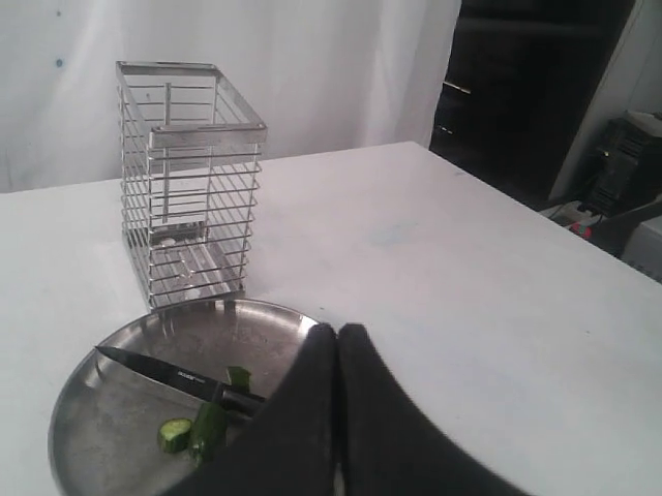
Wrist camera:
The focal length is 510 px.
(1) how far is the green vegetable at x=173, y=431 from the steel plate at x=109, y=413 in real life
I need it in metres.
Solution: It comes to 0.058 m.
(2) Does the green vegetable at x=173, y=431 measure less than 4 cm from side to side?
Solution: yes
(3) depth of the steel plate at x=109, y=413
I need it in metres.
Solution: Estimated at 0.410 m.
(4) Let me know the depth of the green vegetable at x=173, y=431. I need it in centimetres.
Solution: The camera is 39.5 cm from the green vegetable at x=173, y=431.
